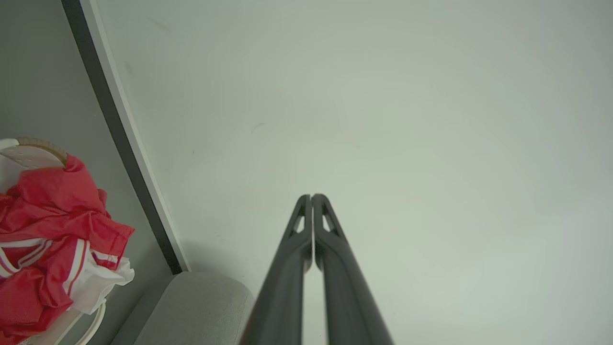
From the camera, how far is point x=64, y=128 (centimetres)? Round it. 46 centimetres
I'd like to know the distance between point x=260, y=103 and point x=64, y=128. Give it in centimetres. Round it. 41 centimetres
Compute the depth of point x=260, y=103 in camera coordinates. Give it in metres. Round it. 0.53 metres
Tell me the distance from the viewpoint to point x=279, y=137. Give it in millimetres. 574 millimetres
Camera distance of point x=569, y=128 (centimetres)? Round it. 54 centimetres
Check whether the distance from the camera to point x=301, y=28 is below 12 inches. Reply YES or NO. NO
